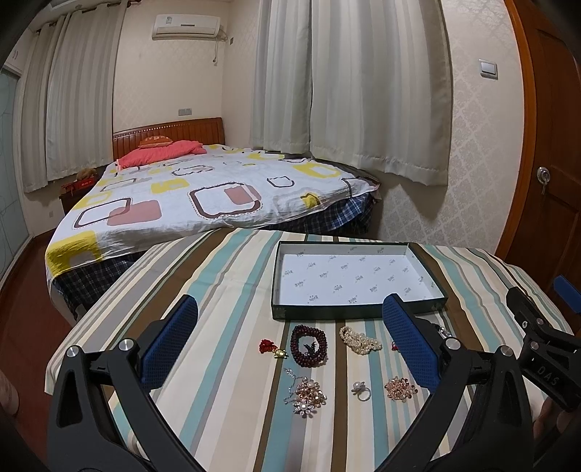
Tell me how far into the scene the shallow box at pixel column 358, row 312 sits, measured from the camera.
33.8 centimetres

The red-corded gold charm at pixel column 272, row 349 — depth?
29.0 centimetres

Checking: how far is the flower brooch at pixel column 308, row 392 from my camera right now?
23.0 centimetres

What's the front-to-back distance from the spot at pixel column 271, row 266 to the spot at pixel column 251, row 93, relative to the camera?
130.4 centimetres

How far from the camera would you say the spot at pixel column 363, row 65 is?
82.2 centimetres

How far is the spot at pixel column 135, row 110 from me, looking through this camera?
175.6 centimetres

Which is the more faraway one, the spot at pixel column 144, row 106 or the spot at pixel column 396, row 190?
The spot at pixel column 144, row 106

